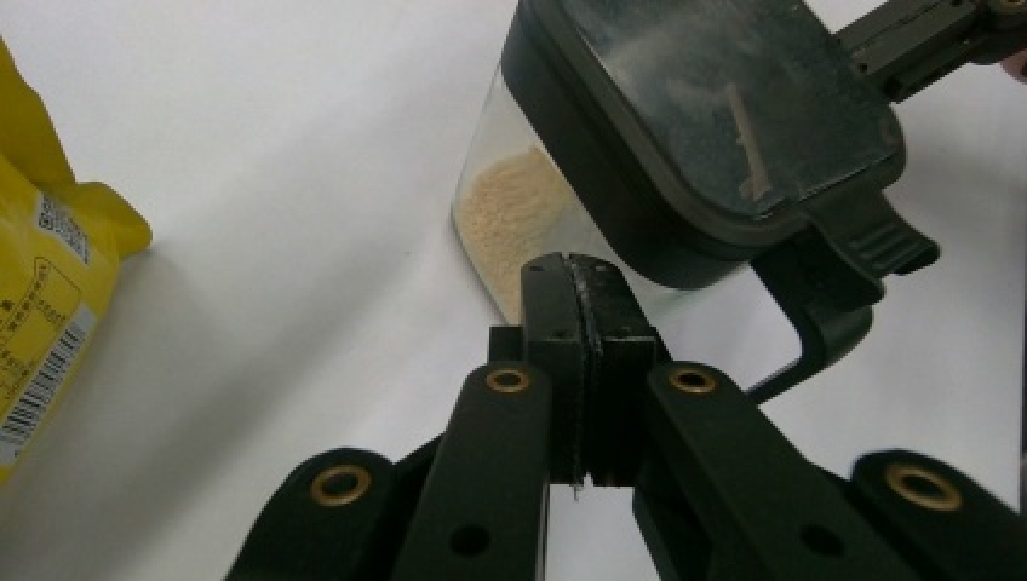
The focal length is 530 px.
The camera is 15.1 cm above the table.
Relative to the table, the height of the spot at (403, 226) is 0.0 cm.
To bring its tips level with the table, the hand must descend 5.5 cm.
